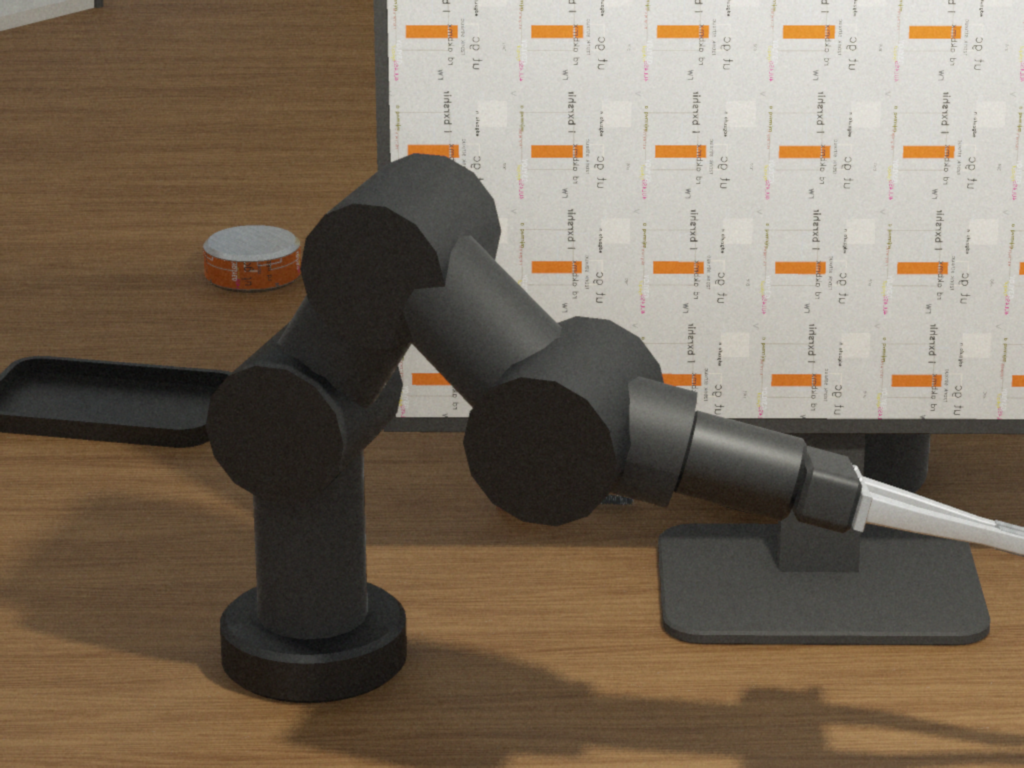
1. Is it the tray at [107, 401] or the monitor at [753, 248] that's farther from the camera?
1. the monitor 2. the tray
2. the tray
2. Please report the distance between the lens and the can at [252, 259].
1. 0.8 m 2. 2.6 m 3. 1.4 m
2. 2.6 m
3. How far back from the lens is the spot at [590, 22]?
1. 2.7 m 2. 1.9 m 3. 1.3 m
2. 1.9 m
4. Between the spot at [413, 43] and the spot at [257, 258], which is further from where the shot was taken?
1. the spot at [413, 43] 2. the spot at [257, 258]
2. the spot at [257, 258]
